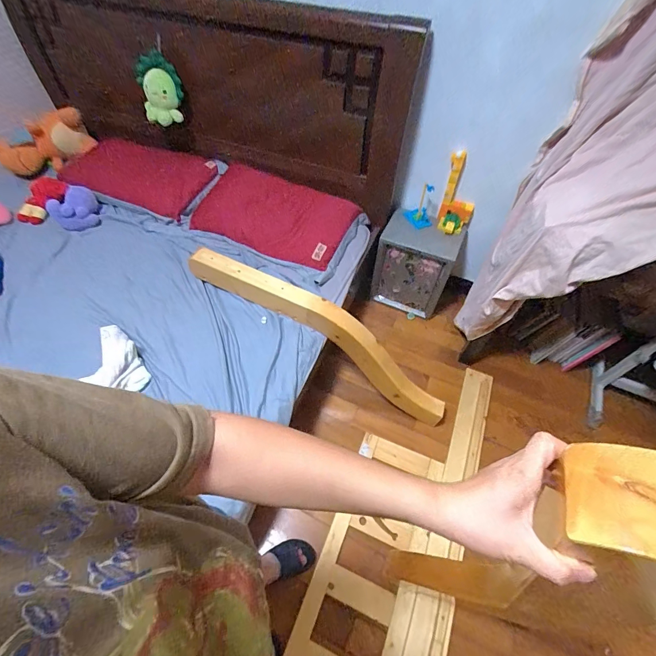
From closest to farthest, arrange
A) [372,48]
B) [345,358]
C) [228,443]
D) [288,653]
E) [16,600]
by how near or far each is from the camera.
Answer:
[16,600] < [228,443] < [288,653] < [372,48] < [345,358]

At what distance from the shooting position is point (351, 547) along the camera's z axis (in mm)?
1102

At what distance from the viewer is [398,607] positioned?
1021mm

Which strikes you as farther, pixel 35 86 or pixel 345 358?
pixel 35 86

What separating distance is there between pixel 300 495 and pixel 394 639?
1.018m

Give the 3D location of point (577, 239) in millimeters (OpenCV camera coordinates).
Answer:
(655, -235, 928)

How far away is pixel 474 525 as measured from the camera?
0.930ft

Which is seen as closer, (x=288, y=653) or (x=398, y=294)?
(x=288, y=653)

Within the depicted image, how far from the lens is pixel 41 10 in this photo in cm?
137.6

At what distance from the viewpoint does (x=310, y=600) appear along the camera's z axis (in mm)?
1033

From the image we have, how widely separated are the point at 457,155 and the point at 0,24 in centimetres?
204.2

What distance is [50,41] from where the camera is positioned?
147.0 cm

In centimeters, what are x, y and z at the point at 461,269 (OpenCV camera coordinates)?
(63.3, -27.9, 166.1)

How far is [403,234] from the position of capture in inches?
57.88

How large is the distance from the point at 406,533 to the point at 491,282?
937mm

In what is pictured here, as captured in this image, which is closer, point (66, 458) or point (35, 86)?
point (66, 458)

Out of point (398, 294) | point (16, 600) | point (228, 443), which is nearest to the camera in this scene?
point (16, 600)

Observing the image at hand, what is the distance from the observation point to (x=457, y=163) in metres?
1.288

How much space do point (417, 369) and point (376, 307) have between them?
13.74 inches

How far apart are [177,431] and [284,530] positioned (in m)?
1.030

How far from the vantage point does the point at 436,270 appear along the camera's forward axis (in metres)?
1.429

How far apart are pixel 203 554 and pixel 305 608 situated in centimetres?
93.8

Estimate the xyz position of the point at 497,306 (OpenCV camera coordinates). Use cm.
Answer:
(55.2, -7.1, 114.5)
